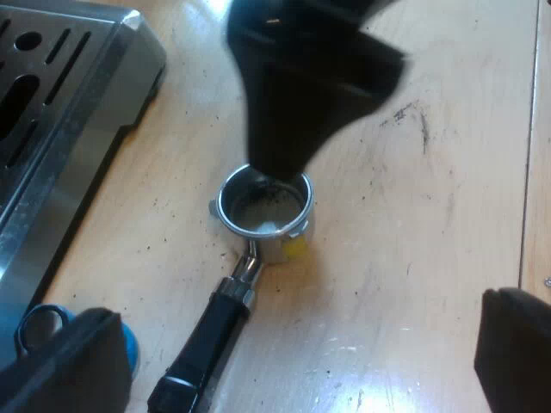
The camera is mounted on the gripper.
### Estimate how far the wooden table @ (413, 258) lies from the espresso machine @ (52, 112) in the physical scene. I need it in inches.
9.6 in

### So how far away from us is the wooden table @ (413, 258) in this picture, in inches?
13.1 in

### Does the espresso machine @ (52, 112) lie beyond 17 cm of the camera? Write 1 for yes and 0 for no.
1

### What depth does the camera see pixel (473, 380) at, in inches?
11.6 in

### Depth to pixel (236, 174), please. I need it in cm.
31.6 cm

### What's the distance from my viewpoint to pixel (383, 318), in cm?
31.4 cm

